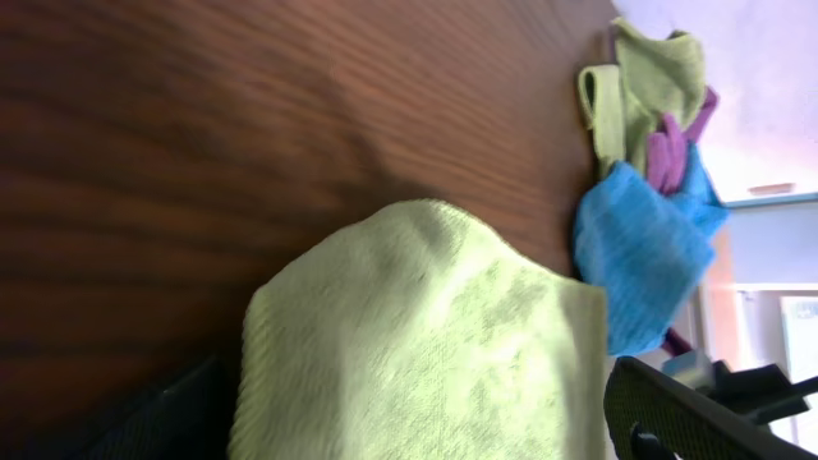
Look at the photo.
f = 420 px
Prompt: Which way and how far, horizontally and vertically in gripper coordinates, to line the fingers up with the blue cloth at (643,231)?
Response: right 7.9 inches and down 3.4 inches

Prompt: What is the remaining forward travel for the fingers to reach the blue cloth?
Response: 9.8 inches

